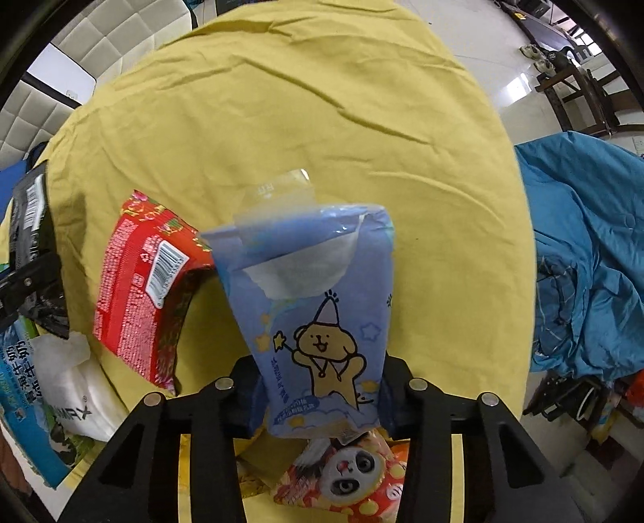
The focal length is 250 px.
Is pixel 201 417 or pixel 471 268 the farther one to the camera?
pixel 471 268

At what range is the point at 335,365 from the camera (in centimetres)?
8.6

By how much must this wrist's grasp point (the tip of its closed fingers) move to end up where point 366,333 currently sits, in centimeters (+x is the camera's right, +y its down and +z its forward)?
(1.5, -1.6, -4.8)

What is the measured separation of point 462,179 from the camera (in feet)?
0.386

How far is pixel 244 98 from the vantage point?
0.115 metres

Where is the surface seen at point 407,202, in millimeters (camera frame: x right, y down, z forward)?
(46, -37, 121)

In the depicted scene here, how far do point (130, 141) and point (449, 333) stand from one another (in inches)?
9.58

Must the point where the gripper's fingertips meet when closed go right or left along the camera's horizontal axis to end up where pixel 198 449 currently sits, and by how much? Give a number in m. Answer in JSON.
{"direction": "left", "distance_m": 0.033}

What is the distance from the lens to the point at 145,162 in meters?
0.121

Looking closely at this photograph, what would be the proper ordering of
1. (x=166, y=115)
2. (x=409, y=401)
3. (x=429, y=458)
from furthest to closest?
(x=166, y=115) → (x=409, y=401) → (x=429, y=458)

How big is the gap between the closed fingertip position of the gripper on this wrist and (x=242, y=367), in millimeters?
48

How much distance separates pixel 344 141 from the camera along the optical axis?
0.391ft

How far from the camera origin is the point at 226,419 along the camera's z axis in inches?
2.60

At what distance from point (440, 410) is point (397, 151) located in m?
0.123

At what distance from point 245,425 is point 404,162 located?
0.139 metres

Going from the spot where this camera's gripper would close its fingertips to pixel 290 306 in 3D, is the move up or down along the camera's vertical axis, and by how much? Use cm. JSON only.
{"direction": "up", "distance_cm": 2.6}

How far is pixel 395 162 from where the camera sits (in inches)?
4.72

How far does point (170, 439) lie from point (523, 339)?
0.198m

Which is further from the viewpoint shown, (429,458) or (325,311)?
(325,311)

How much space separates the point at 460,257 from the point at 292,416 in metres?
0.117

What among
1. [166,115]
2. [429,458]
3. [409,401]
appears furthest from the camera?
[166,115]

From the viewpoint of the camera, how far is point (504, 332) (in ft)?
0.401

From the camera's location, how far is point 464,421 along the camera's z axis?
6.3 cm

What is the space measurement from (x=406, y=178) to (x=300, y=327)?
0.095m

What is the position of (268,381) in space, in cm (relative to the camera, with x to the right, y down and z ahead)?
(-2.0, 4.2, 8.8)

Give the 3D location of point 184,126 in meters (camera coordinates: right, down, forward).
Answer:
(-0.085, -0.092, 0.119)

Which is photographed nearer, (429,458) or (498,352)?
(429,458)
